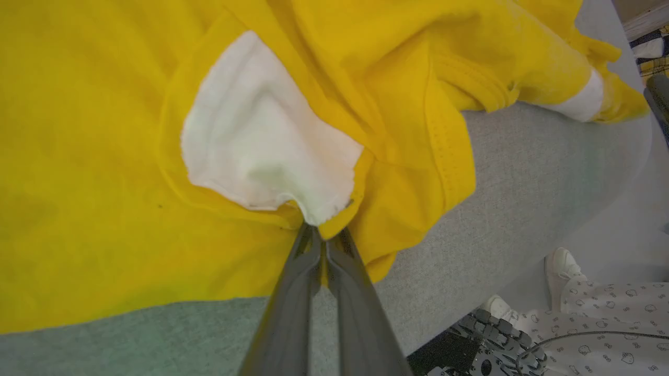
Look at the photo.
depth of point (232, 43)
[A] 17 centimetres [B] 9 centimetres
B

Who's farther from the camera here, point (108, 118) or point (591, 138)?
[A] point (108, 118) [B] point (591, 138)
B

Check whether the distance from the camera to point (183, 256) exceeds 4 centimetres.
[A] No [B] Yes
B

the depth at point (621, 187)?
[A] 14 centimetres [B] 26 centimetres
B

